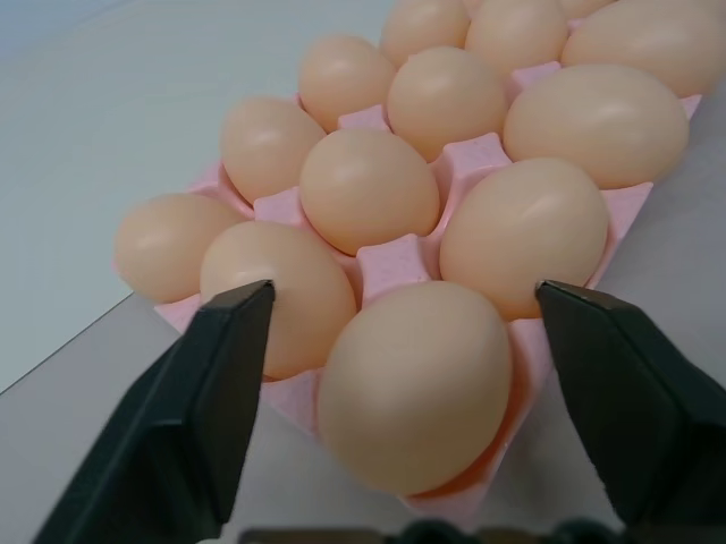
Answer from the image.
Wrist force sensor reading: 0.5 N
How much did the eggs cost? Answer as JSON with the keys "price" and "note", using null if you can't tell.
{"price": null, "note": "The photo doesn't show what the eggs cost, so I can't tell."}
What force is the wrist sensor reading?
The wrist force sensor is reading 0.5 N.
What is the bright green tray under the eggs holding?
The tray is pink, not green, and it is holding eggs.
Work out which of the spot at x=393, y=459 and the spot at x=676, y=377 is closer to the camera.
the spot at x=676, y=377
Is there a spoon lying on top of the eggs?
No, there is no spoon on top of the eggs.
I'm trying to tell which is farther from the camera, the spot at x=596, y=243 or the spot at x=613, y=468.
the spot at x=596, y=243
